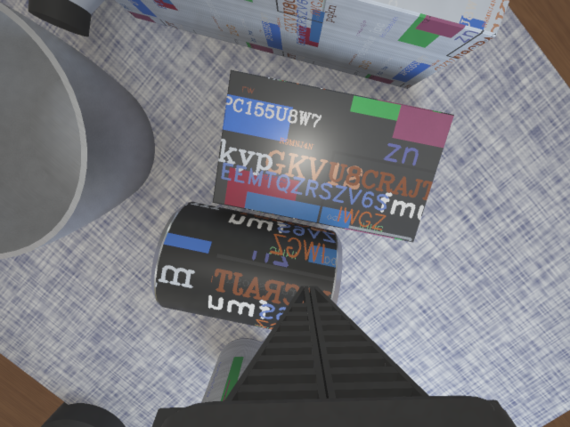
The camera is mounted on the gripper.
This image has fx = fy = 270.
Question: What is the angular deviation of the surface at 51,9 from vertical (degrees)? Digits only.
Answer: 66

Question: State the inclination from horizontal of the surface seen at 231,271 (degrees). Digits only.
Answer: 17

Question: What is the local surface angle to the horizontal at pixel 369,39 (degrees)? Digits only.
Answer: 90

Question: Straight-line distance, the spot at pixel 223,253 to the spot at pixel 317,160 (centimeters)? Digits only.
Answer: 8

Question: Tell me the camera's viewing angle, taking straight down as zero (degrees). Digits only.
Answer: 13

